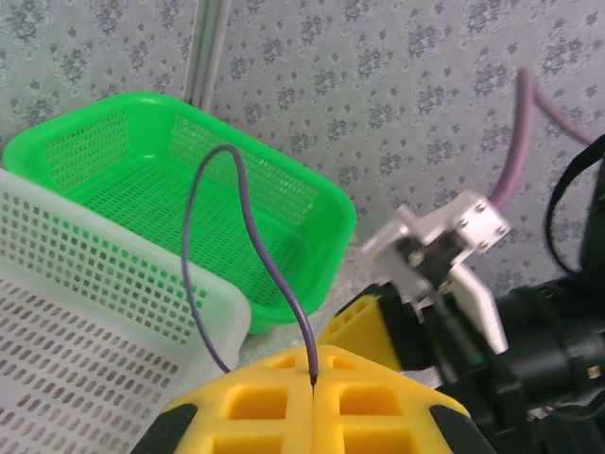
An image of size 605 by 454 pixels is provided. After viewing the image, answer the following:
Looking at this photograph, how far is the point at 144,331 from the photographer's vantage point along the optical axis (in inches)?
15.13

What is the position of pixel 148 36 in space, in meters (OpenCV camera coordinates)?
(-0.260, -0.314, 0.604)

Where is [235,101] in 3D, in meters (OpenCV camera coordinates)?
(-0.146, -0.259, 0.760)

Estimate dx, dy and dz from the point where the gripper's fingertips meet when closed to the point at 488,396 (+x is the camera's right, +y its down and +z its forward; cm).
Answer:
(7.5, 3.6, 6.2)

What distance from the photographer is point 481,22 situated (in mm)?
507

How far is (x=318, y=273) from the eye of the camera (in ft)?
1.421

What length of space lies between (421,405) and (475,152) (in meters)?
0.602

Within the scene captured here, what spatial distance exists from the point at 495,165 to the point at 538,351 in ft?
1.573

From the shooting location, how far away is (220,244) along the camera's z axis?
514 mm

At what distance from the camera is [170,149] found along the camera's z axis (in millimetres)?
585

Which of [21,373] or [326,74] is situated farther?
[326,74]

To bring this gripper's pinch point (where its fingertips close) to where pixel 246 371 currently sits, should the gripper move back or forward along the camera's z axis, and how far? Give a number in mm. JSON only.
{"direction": "back", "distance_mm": 17}

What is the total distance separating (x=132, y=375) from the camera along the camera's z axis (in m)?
0.358

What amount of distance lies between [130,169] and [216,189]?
127 mm

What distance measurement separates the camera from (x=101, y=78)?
0.574 m

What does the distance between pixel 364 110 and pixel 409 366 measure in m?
0.496

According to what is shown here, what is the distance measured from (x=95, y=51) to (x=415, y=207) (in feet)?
1.888

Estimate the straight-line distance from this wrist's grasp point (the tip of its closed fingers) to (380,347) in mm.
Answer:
164

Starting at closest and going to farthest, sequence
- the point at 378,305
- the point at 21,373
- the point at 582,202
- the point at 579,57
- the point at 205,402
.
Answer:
the point at 205,402
the point at 378,305
the point at 21,373
the point at 579,57
the point at 582,202

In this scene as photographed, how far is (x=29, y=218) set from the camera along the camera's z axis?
0.355 m

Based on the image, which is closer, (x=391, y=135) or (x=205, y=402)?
(x=205, y=402)

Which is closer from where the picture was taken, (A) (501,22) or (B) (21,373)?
(B) (21,373)

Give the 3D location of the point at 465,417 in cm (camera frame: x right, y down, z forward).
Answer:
(2.6, 3.1, 5.9)

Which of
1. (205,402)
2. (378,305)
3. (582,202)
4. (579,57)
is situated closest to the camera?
(205,402)

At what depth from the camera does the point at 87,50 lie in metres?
0.528

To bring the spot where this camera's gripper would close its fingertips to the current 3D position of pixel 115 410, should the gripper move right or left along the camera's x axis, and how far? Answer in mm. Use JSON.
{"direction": "left", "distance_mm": 175}

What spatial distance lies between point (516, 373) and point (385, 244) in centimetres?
8.8
